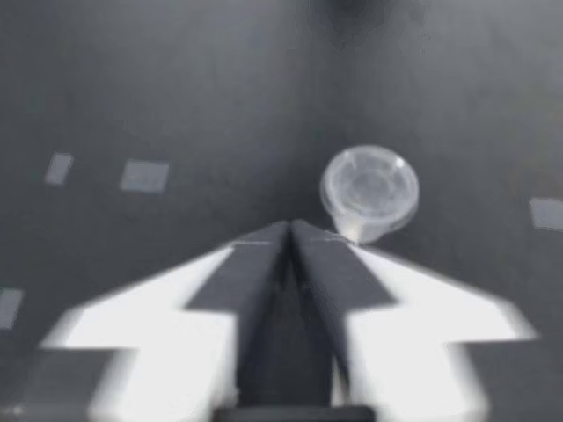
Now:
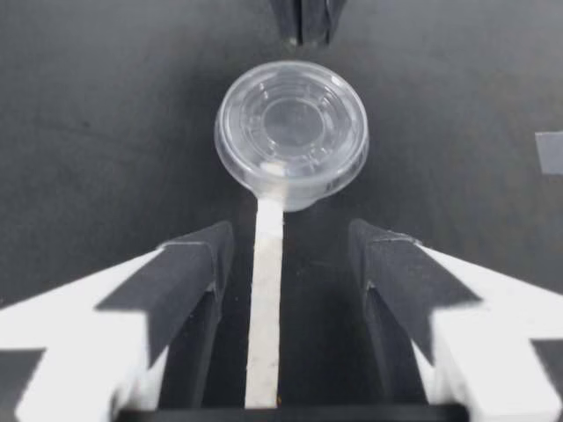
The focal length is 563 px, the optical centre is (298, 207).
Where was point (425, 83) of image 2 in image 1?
[449, 159]
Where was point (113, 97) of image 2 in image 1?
[244, 159]
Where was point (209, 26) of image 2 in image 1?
[305, 115]
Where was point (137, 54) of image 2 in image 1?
[259, 132]
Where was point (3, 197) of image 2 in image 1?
[177, 219]
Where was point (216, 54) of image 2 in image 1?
[310, 134]
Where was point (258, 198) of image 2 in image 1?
[339, 228]
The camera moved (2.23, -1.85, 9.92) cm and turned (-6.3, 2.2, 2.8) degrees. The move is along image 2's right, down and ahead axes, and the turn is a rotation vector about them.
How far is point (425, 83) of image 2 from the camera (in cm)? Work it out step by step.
Same point in image 1: (449, 159)
Lens distortion: small
Without the rotation = (449, 159) rotated by (6.3, -2.2, -2.8) degrees = (424, 90)
Disparity in y = 90 - 83 = 7 px, too small to triangulate
Depth ≈ 20.6 cm
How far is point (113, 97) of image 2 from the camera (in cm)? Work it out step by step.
Same point in image 1: (244, 159)
Lens distortion: small
Without the rotation = (244, 159) rotated by (6.3, -2.2, -2.8) degrees = (217, 99)
Disparity in x = 217 - 113 = 104 px
Pixels from centre = 217 - 298 = -81 px
Depth = (focal length * move right - pixels from centre * move ahead) / disparity = (563 * 2.23 - (-81) * 9.92) / 104 = (1255.49 - (-803.52)) / 104 = 2059.01 / 104 = 19.8 cm
